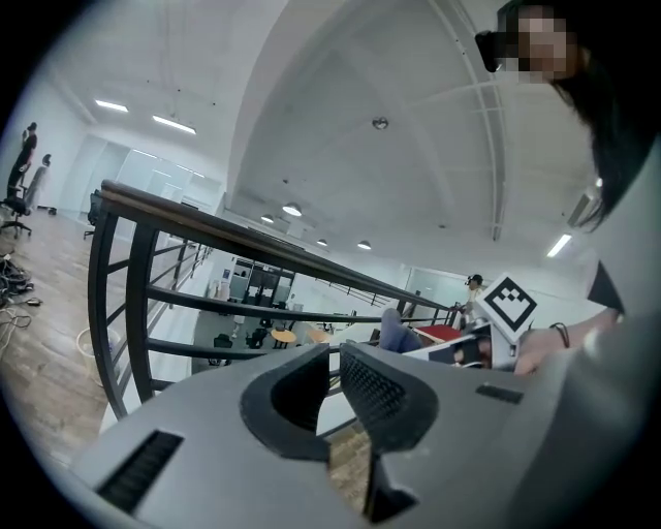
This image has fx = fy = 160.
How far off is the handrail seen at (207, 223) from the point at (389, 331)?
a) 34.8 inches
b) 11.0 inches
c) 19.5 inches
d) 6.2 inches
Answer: c
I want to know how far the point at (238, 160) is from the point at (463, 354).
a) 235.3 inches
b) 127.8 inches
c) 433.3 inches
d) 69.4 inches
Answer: b
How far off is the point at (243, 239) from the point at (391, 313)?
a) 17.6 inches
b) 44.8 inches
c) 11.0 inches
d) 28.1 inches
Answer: a
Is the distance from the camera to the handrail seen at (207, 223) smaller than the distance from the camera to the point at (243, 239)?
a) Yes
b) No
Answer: a
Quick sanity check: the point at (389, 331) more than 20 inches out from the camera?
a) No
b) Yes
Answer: a
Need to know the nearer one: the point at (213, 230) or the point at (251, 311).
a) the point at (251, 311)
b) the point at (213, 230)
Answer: b
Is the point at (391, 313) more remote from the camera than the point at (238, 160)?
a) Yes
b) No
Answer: b
